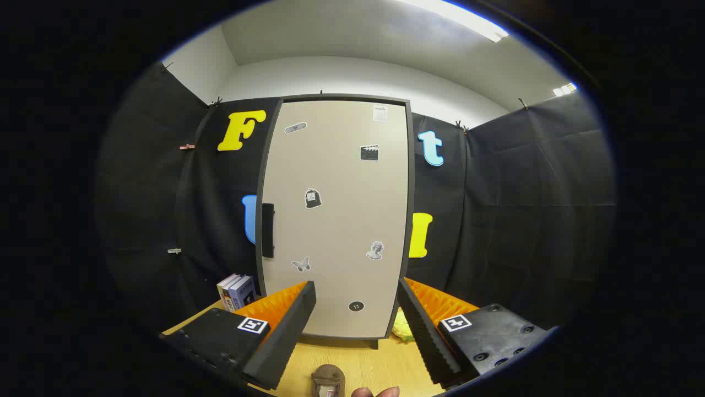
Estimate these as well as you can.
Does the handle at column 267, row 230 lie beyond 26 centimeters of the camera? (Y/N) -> Y
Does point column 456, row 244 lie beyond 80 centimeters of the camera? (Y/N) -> Y
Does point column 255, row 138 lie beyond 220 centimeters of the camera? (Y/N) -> N
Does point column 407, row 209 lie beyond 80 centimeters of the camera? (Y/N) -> N
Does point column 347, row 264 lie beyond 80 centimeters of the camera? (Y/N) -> N
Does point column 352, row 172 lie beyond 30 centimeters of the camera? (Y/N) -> Y
